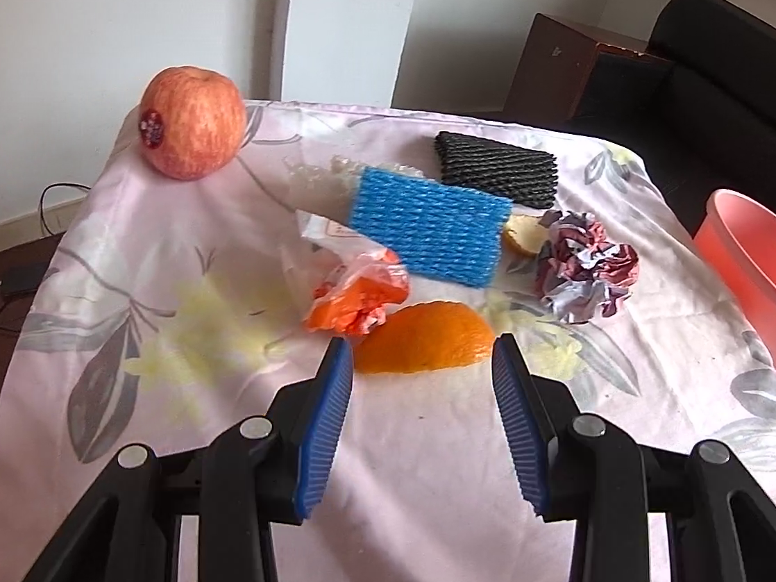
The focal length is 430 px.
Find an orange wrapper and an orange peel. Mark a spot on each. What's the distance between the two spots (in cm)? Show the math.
Orange wrapper: at (359, 294), depth ≈ 19.1 cm
Orange peel: at (425, 335), depth ≈ 20.3 cm
Difference in the image plane ≈ 3.7 cm
Depth difference = 20.3 - 19.1 = 1.2 cm
Straight-line distance = √(difference in the image plane² + depth difference²) = √(3.7² + 1.2²) = 3.9 cm
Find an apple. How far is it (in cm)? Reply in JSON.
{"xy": [193, 130], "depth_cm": 24.1}
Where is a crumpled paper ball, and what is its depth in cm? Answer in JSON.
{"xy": [585, 273], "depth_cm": 25.6}
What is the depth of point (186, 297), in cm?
20.3
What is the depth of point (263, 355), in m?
0.19
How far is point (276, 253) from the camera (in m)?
0.24
